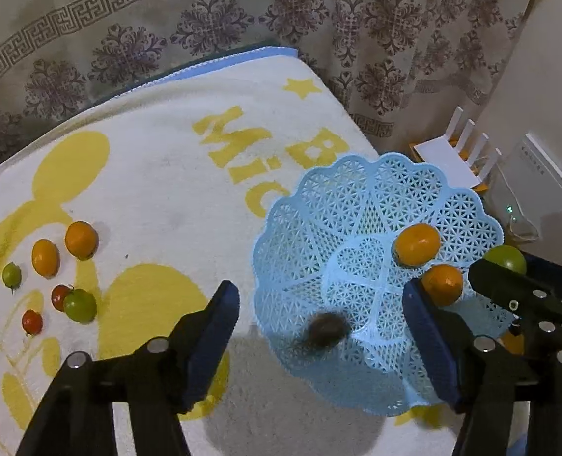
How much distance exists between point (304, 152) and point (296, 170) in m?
0.02

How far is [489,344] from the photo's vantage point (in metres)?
0.07

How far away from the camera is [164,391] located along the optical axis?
6.7 cm

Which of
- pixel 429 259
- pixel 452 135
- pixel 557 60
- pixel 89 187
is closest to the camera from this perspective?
pixel 429 259

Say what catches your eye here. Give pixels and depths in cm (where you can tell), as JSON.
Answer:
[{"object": "blue lattice basket", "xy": [324, 206], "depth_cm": 26.3}, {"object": "patterned curtain", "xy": [275, 5], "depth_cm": 41.1}, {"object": "green tomato", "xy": [507, 258], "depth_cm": 12.4}, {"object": "dark round fruit", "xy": [326, 328]}]

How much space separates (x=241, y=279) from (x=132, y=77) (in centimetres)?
41.9

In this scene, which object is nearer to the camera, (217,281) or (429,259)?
(429,259)

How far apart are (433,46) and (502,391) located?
0.82m

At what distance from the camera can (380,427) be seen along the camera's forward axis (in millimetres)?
197

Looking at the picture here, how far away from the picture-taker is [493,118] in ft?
2.38

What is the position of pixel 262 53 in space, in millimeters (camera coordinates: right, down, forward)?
(-38, -285, 438)

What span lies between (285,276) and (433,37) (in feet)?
2.40

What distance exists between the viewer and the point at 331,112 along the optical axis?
1.152ft

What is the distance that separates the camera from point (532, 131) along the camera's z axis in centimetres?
60.5

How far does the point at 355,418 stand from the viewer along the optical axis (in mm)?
204

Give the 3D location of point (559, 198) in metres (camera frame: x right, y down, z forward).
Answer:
(0.769, -0.068, 0.573)

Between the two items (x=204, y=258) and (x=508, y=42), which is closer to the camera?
(x=204, y=258)

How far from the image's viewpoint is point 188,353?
82 mm
